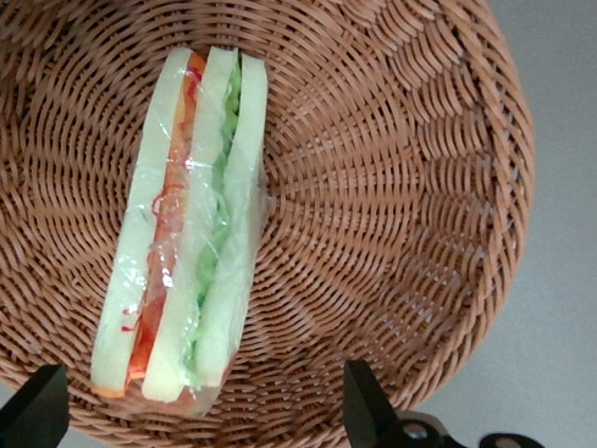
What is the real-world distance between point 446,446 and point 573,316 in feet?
0.76

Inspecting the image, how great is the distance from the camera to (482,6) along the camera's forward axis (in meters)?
0.18

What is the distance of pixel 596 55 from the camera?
24.5 centimetres

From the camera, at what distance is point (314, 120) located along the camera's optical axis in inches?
9.34

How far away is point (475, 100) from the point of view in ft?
0.67

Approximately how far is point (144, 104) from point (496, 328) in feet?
0.80

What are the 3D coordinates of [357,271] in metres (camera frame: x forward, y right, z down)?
(0.263, 0.032, 0.026)

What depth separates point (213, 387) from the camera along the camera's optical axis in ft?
0.53

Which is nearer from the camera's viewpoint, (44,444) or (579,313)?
(44,444)

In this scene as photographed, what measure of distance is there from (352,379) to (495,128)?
12.2cm

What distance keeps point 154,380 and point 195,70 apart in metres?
0.13

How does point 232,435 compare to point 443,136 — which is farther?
point 232,435

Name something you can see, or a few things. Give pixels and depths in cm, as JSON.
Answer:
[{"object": "sandwich", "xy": [193, 241], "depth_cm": 17.2}]

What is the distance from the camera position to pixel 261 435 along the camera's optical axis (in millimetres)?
262

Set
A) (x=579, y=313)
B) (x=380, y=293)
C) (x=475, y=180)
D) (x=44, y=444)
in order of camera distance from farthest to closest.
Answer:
(x=579, y=313) → (x=380, y=293) → (x=475, y=180) → (x=44, y=444)

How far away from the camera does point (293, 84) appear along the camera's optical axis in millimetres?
233

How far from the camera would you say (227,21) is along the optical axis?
0.733 feet

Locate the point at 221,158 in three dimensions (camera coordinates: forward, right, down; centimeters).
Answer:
(19.0, -3.1, -2.7)
